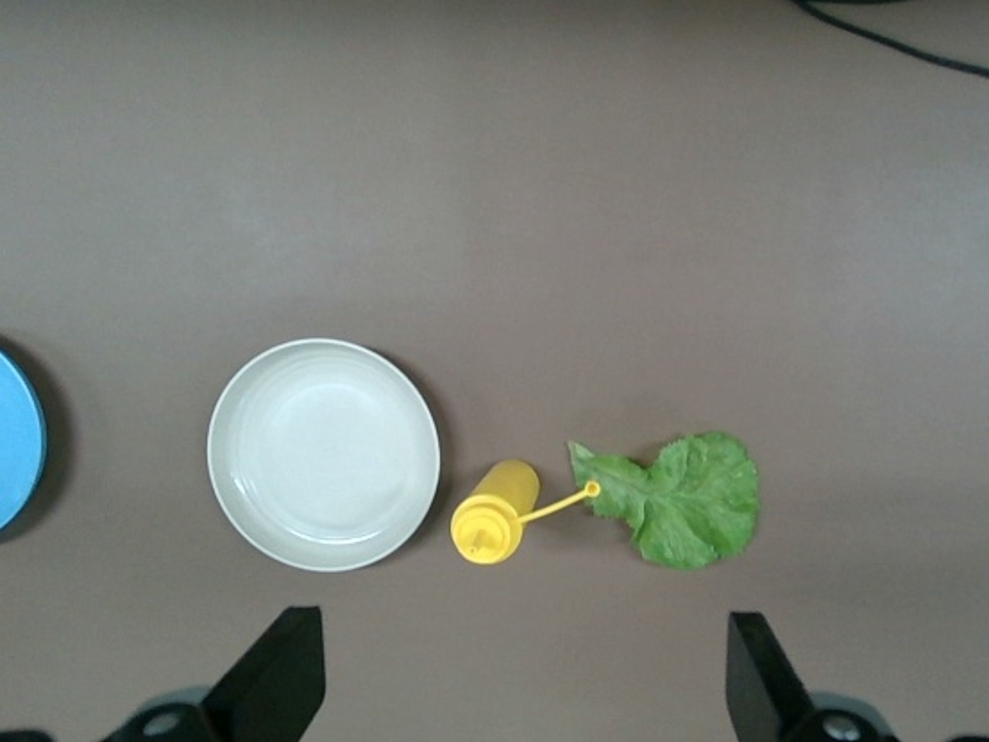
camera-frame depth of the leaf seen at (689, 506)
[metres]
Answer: 0.580m
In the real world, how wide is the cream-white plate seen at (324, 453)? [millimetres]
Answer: 196mm
